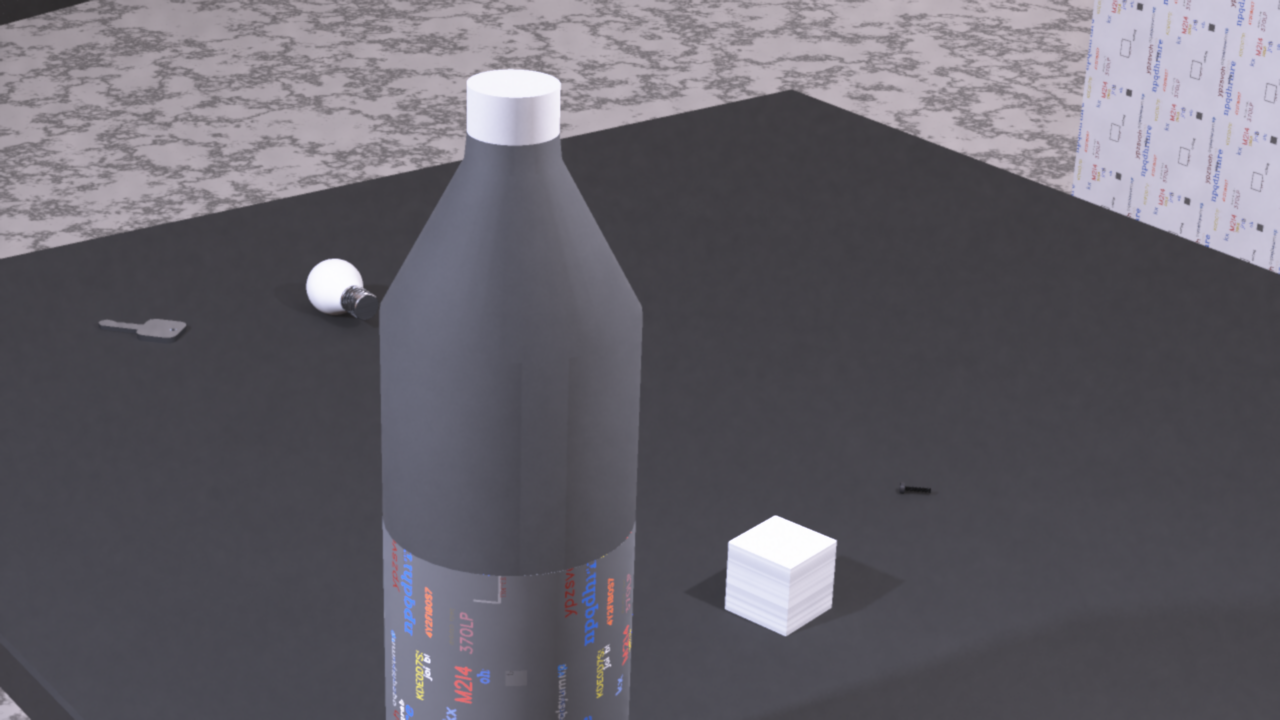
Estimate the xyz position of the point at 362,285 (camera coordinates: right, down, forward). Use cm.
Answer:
(-16.4, -4.4, 131.6)

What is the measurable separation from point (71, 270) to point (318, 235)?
0.160 m

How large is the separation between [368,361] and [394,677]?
0.503 meters

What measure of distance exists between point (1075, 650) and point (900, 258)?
0.481 meters

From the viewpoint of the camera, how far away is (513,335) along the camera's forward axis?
2.316ft

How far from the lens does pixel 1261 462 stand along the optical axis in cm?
118.4

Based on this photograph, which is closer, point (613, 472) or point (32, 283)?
point (613, 472)

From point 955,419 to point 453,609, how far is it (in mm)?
533

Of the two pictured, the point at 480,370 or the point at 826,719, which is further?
the point at 826,719

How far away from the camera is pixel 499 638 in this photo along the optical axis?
2.449ft

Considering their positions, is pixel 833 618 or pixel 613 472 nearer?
pixel 613 472

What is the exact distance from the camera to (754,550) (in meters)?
1.006

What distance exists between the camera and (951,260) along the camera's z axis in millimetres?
1440

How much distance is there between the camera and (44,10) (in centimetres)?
490.7

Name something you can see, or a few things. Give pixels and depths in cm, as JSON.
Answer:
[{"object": "bulb", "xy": [340, 290], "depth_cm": 130.2}, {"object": "key", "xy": [149, 329], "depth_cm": 128.8}]

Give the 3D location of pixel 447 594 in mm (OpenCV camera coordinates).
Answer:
(-64, 78, 744)

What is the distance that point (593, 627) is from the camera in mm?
759

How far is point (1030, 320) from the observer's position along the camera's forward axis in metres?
1.353
